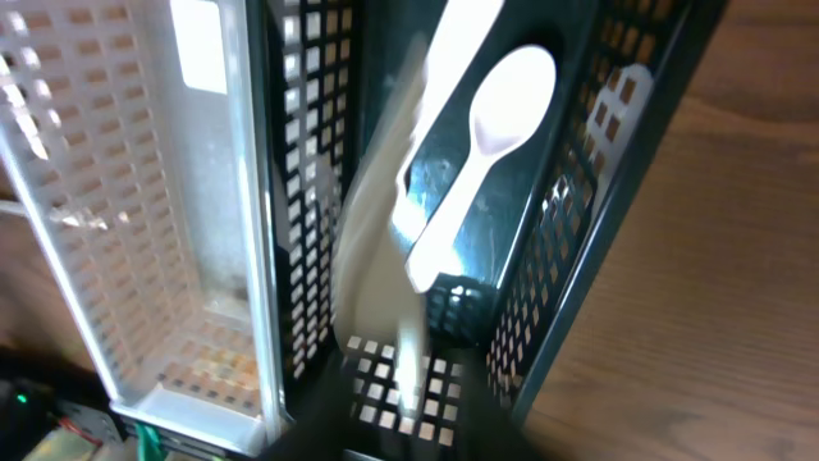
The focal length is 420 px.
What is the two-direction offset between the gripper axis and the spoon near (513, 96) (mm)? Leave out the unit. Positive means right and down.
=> [49, -47]
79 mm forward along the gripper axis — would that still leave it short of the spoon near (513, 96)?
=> yes
